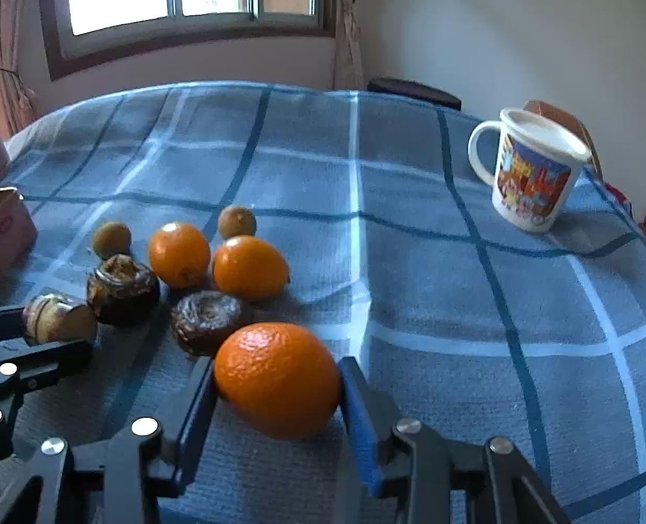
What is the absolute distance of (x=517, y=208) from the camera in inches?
10.42

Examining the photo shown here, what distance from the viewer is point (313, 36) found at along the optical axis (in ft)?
5.785

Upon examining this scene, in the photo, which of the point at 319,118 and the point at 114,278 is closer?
the point at 114,278

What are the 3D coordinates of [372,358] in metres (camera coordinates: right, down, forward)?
(0.024, 0.044, 0.145)

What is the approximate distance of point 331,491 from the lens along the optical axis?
10.0cm

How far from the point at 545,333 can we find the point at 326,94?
12.94 inches

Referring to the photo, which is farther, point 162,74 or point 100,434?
point 162,74

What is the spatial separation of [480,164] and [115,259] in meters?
0.343

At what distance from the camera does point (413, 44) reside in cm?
192.9

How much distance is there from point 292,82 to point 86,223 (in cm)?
196.5

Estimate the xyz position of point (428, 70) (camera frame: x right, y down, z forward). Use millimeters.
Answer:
(830, -1414, 1997)

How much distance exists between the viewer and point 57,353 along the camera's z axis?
100 mm

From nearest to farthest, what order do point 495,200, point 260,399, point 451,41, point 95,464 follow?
point 95,464 < point 260,399 < point 495,200 < point 451,41

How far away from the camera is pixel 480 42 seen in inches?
64.84

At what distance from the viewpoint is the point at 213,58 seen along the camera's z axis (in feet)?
4.173

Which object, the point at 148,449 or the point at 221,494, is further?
the point at 221,494

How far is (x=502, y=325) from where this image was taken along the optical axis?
0.583 ft

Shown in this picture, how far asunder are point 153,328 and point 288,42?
2013 mm

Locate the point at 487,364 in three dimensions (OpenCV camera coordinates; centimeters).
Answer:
(9.3, 5.4, 15.5)

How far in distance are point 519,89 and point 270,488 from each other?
247.5 centimetres

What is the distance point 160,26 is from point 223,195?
1376 millimetres

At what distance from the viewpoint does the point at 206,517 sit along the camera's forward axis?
8.6 cm

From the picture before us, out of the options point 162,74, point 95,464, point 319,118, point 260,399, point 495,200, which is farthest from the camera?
point 162,74
